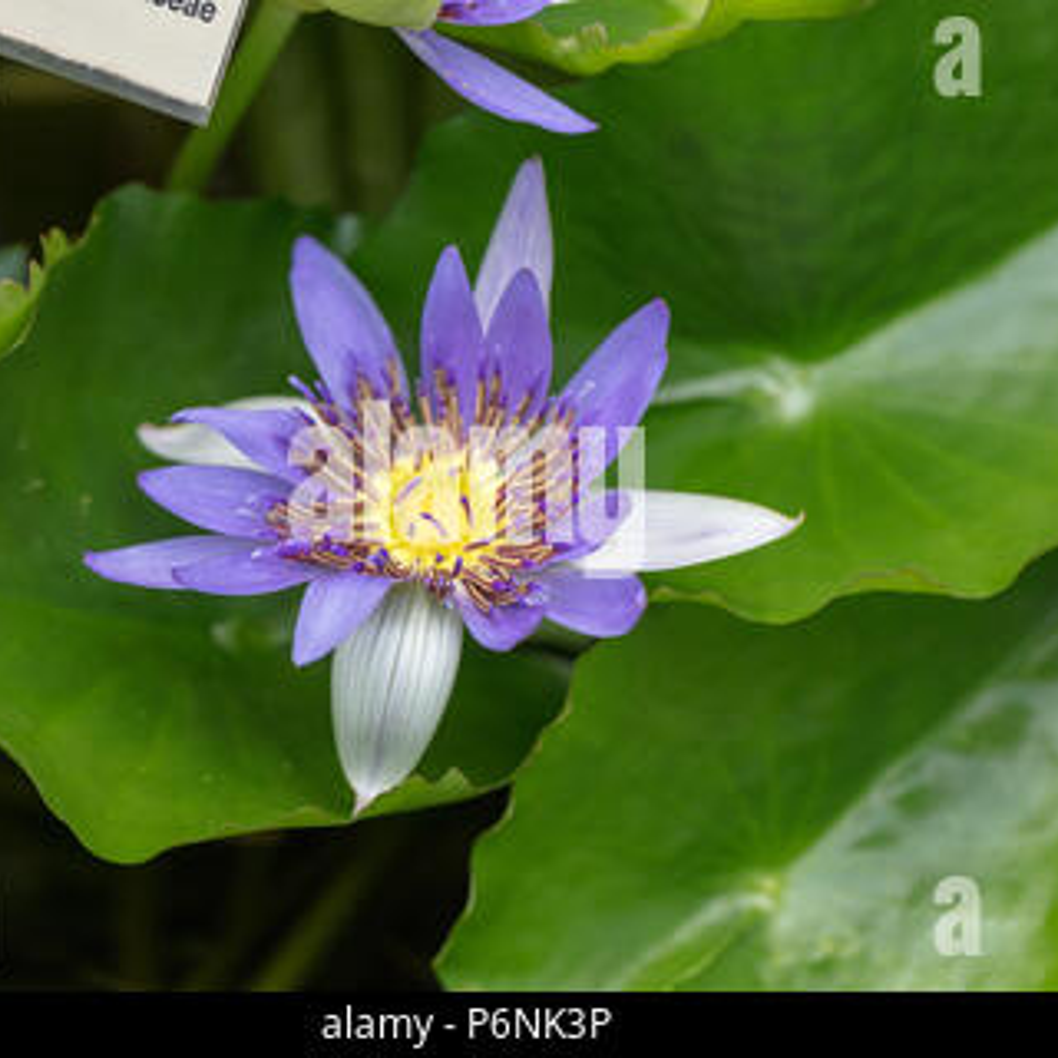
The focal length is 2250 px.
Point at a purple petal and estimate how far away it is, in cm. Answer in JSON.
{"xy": [494, 84], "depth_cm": 49.3}
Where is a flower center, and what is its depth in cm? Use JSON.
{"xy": [434, 490], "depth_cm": 50.0}
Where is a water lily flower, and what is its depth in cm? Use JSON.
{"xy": [431, 487], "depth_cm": 50.0}
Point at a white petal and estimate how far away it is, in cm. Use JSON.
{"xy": [391, 689], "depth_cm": 48.5}
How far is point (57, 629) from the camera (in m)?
0.506
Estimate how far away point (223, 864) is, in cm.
64.3
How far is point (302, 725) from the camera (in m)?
0.518
